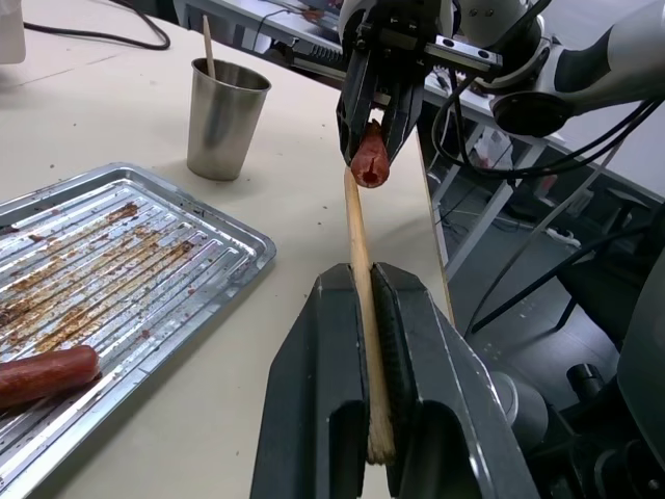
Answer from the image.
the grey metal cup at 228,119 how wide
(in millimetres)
55 millimetres.
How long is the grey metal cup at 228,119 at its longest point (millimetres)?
102 millimetres.
